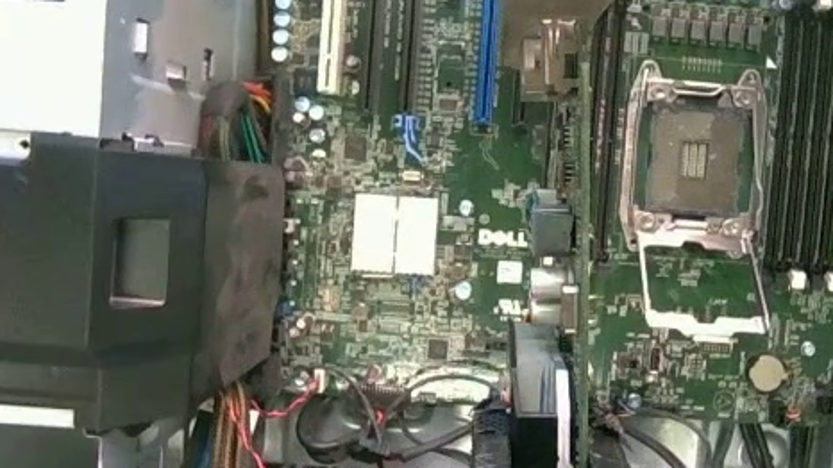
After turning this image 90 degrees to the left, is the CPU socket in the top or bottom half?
top

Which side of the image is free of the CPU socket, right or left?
left

